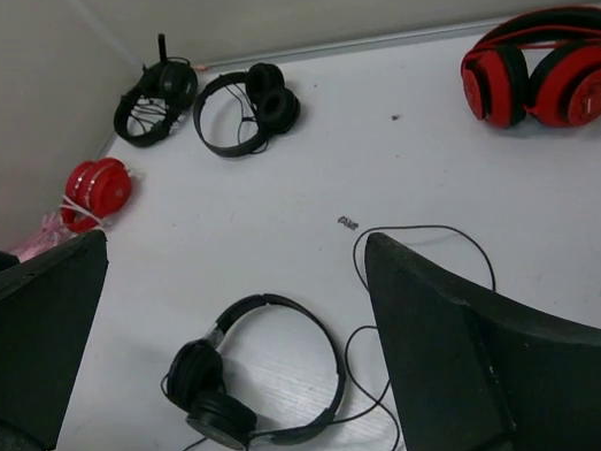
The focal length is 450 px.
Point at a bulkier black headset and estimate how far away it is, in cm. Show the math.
Position in the image: (197, 388)
Edges: (201, 433), (325, 326)
Size in pixels = √((325 − 201)² + (433 − 326)²) = 164 px
True size ≈ 16.5 cm
Distance = focal length × true size / size in pixels = 450 × 16.5 / 164 = 45.3 cm
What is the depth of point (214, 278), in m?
0.604
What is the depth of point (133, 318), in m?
0.632
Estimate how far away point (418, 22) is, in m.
0.703
